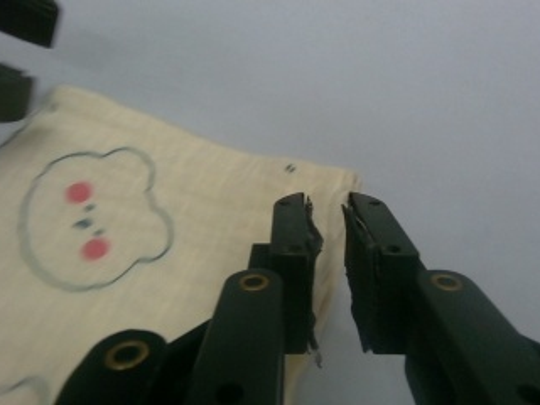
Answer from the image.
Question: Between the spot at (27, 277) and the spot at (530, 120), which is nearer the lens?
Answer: Pretty sure it's the spot at (27, 277).

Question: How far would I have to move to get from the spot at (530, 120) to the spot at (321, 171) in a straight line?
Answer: Looks like 4.6 inches.

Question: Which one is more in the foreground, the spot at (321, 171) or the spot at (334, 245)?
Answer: It's the spot at (334, 245).

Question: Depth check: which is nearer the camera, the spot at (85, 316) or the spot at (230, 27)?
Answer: The spot at (85, 316) is in front.

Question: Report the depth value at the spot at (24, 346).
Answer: Estimated at 4.0 inches.

